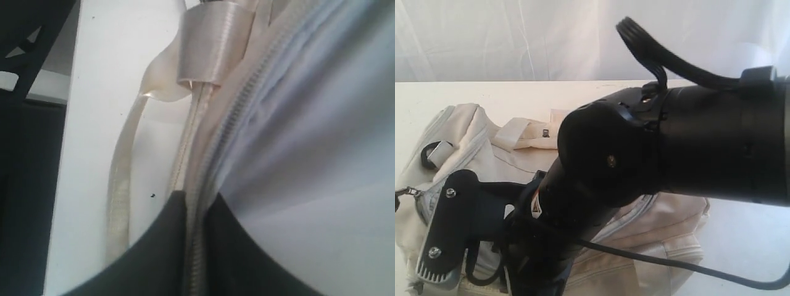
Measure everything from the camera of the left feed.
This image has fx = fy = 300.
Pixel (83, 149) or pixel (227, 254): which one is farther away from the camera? Pixel (83, 149) is more distant.
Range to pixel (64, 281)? Somewhere near 23.8 centimeters.
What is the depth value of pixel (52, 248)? 24.0 centimeters, roughly.
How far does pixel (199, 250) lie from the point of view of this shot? About 10.2 centimeters.
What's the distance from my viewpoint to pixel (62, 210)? Roughly 24.3 centimeters from the viewpoint.
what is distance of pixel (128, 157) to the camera It's about 25.0 centimeters away.
